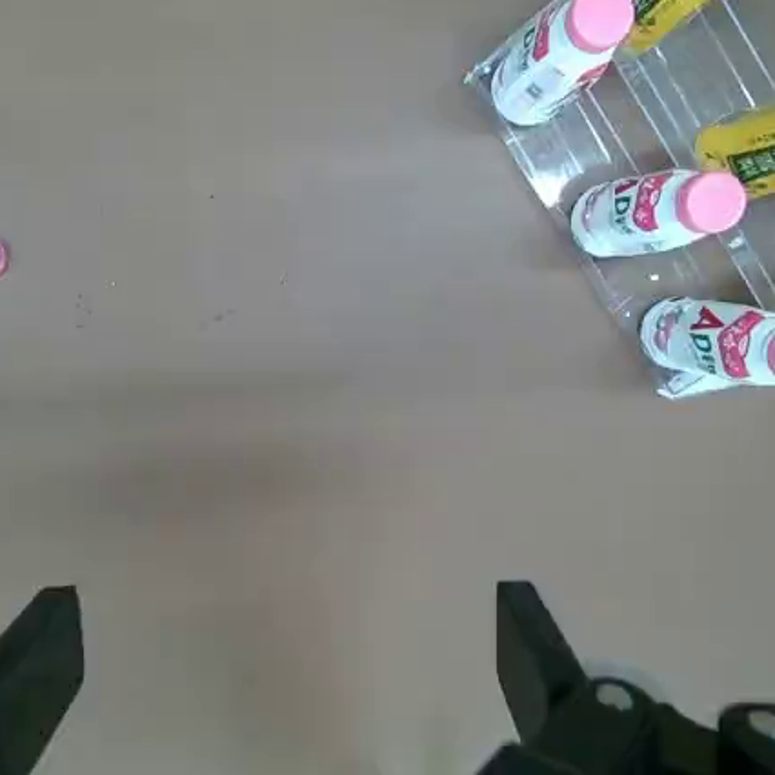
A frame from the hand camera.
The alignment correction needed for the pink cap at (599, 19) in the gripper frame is 18 centimetres to the right and 22 centimetres up.
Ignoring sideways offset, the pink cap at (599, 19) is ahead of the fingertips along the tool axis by 32 centimetres.
